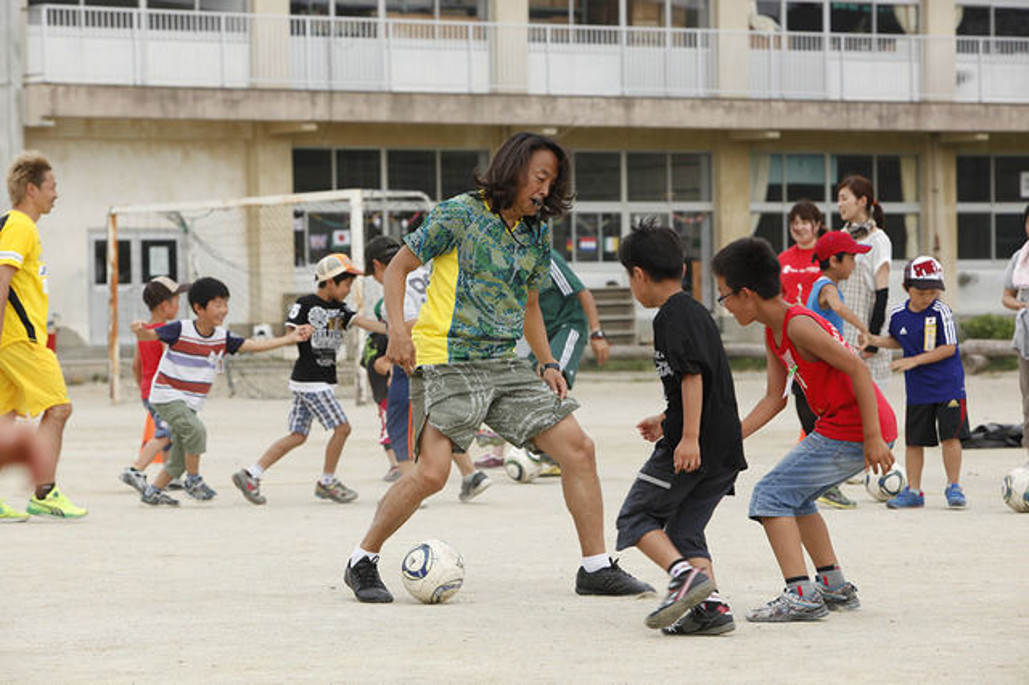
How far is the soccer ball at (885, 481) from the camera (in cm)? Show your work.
Edges: (866, 490), (906, 478)
True size ≈ 23.6 cm
Size in the image = √((906 - 866)² + (490 - 478)²) = 42 px
Focal length ≈ 2770 px
Distance from the camera = focal length × true size / size in the image = 2770 × 23.6 / 42 = 1556.5 cm
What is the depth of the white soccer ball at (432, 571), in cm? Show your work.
Edges: (432, 539), (432, 604)
True size ≈ 24.8 cm
Size in the image = 604 - 539 = 65 px
Distance from the camera = focal length × true size / size in the image = 2770 × 24.8 / 65 = 1056.9 cm
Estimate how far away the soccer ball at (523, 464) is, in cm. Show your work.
Edges: (503, 464), (542, 464)
True size ≈ 25.7 cm
Size in the image = 542 - 503 = 39 px
Distance from the camera = focal length × true size / size in the image = 2770 × 25.7 / 39 = 1825.4 cm
